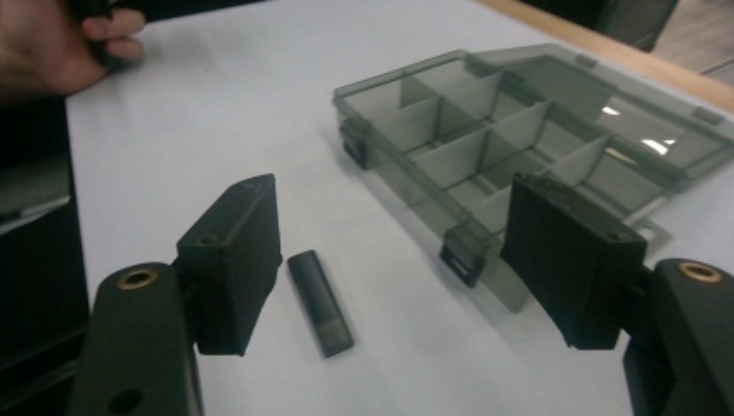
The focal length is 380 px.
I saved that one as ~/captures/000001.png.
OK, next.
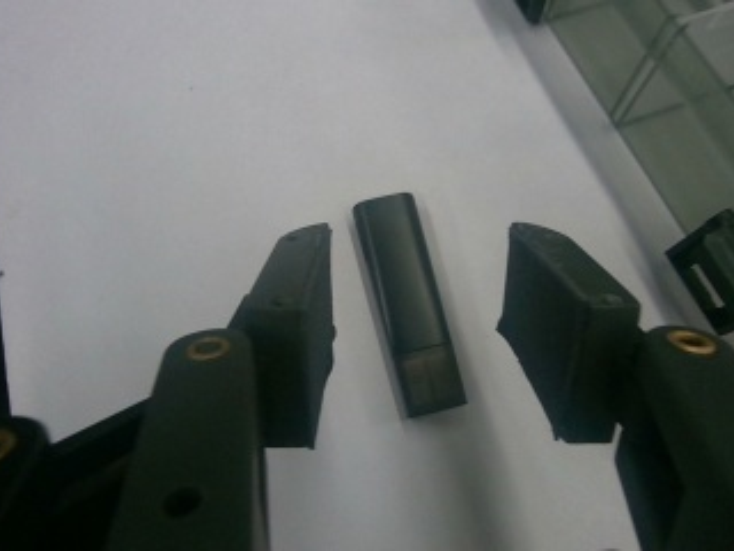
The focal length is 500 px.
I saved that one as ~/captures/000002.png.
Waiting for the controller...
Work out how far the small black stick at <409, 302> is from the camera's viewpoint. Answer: 132 mm
